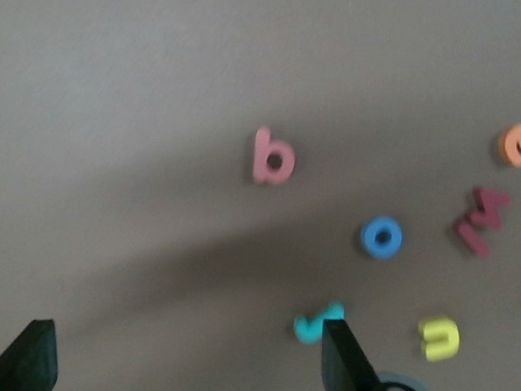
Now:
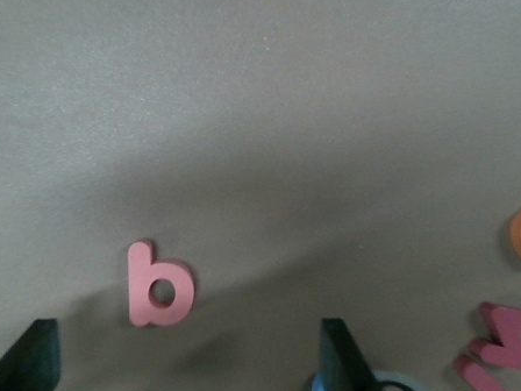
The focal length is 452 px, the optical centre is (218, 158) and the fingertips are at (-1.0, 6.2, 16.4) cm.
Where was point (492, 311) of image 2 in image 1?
[480, 192]
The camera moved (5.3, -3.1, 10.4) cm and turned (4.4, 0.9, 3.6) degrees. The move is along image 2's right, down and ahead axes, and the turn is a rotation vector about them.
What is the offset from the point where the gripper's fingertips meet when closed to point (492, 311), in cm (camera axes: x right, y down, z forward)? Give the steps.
Match in image 1: (480, 192)
Lens distortion: small
Corrected for the turn = (480, 192) rotated by (-4.4, -0.9, -3.6) degrees = (475, 210)
Parallax in y = 210 - 311 = -101 px
Pixels from centre = 210 - 158 = 52 px
Depth = (focal length * move down - pixels from centre * move ahead) / parallax = (452 * (-3.1) - 52 * 10.4) / (-101) = (-1401.2 - 540.8) / (-101) = -1942 / (-101) = 19.2 cm
Right of the camera ~ 11.8 cm
Down from the camera ~ 6.6 cm
Offset = (right, down, depth) - fingertips = (11.8, 6.6, 19.2) - (-1.0, 6.2, 16.4) = (12.8, 0.4, 2.8) cm
If I closed now, would that point be between the fingertips? no
